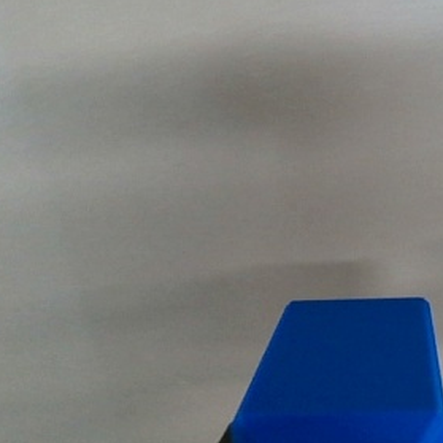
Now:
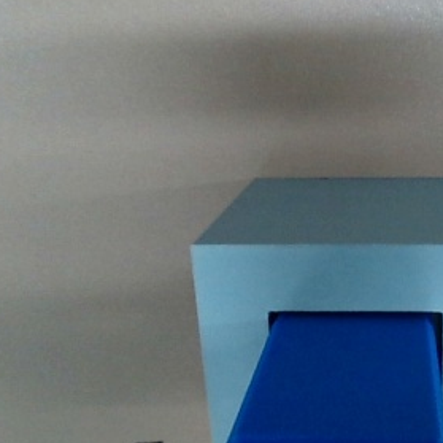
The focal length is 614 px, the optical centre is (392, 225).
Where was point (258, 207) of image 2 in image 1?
out of view
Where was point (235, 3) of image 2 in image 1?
out of view
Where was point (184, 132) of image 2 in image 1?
out of view
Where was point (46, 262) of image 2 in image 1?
out of view
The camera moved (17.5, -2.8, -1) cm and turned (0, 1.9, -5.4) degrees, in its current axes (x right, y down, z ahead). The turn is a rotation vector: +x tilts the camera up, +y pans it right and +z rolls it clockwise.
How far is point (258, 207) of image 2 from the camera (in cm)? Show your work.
In image 1: out of view, so can't triangulate
Depth ≈ 20.4 cm
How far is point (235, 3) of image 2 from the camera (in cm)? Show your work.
In image 1: out of view, so can't triangulate
Depth ≈ 22.3 cm
